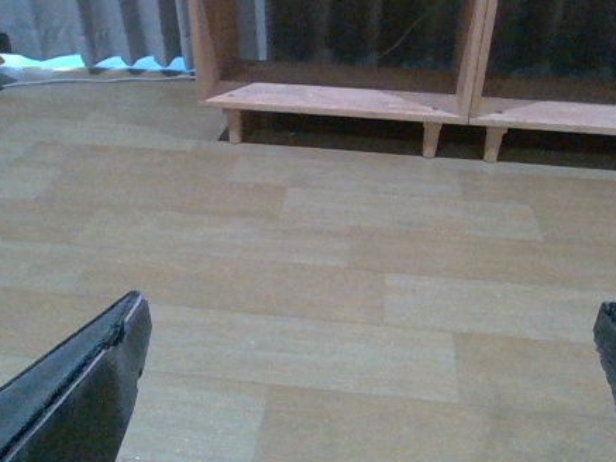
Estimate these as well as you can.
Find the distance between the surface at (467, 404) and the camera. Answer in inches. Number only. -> 28.3
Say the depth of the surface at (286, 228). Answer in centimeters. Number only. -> 102.5
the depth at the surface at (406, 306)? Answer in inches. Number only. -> 34.1
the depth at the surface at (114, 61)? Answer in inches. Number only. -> 69.7
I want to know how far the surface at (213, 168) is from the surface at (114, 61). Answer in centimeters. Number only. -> 80.3
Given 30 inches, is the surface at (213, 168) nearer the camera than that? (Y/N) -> N.
